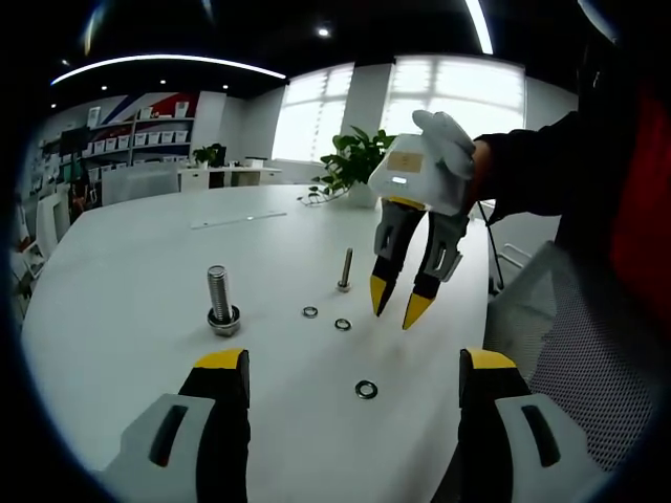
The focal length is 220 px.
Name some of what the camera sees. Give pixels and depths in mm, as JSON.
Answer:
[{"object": "small upright bolt", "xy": [346, 267], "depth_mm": 297}, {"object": "white power strip", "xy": [237, 219], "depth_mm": 538}, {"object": "large upright bolt", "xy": [219, 297], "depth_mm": 177}]

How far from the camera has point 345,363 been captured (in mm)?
193

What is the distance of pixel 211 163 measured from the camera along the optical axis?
7.828 ft

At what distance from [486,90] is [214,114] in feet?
17.99

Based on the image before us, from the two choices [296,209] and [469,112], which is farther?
[469,112]

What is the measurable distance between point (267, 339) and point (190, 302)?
11.5cm

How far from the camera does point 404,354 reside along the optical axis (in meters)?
0.21

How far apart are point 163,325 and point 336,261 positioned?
301 mm

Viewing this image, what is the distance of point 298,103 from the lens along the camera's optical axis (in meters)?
3.52

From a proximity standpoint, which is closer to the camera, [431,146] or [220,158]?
[431,146]

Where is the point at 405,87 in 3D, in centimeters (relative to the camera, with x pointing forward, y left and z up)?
(232.0, -77.9, 231.2)

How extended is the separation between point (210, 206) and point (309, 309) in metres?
0.60

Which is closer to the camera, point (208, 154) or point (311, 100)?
point (208, 154)

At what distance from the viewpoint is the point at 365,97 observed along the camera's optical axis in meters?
2.66

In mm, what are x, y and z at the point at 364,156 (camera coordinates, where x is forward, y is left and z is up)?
(856, -67, 415)

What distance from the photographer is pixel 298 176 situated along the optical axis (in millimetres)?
3739

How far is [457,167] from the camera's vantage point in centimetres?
12.0

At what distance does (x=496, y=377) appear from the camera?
2.77 inches
